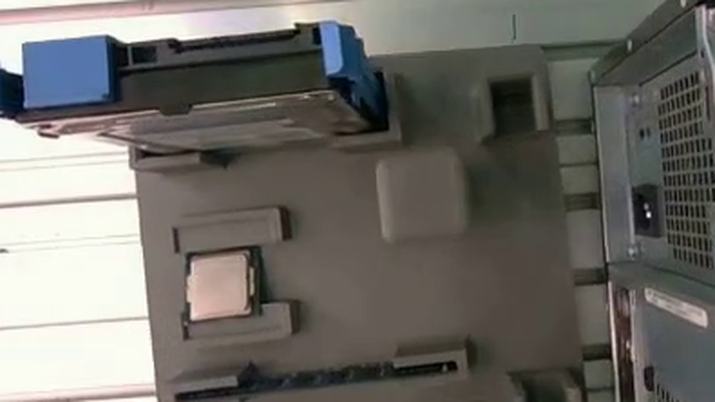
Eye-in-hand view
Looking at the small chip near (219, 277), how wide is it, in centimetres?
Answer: Best guess: 3.2 cm.
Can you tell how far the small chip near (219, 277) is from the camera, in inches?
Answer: The small chip near (219, 277) sits about 14.0 in away.
